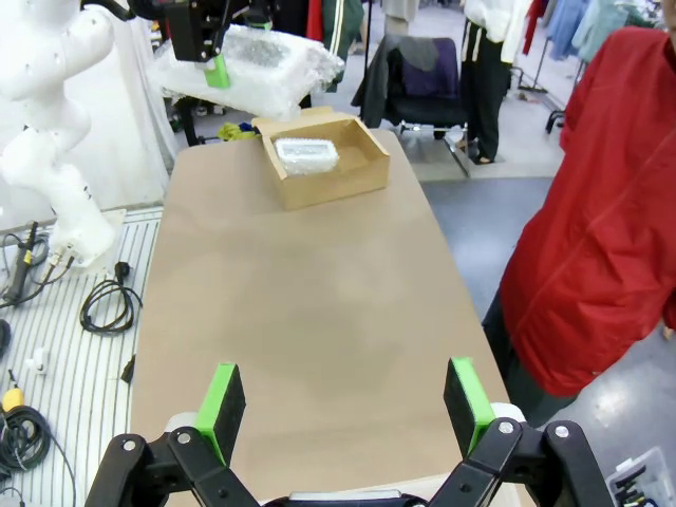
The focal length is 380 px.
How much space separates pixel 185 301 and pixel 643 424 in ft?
6.608

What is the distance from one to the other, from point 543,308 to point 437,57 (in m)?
2.111

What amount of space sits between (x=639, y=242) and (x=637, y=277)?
0.176 ft

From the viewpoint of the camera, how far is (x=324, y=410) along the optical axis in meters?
0.538

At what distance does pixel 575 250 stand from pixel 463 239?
152.4cm

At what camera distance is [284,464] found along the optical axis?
483mm

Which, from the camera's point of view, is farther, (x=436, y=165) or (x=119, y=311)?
(x=436, y=165)

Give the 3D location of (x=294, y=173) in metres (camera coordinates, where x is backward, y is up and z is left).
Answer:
(-0.848, 0.199, 0.099)

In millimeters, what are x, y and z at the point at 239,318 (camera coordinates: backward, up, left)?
(-640, -96, 170)

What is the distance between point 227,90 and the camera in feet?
1.085

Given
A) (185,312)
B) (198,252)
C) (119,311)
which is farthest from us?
(119,311)

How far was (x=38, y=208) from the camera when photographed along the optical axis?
1707 mm

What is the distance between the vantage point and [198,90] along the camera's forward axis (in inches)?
13.32

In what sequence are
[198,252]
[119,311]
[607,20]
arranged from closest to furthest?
1. [198,252]
2. [119,311]
3. [607,20]

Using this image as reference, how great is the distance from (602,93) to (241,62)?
1.738 feet

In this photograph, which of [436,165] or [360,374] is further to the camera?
[436,165]

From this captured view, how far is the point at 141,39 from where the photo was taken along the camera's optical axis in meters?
1.595

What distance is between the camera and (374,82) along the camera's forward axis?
2147mm

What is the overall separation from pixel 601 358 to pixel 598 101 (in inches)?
17.07

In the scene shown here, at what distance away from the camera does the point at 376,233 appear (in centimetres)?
77.3

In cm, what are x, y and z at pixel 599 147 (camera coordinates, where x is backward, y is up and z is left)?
(-47.2, 17.5, -39.8)

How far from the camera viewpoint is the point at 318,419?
528 mm

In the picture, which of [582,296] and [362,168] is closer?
[582,296]
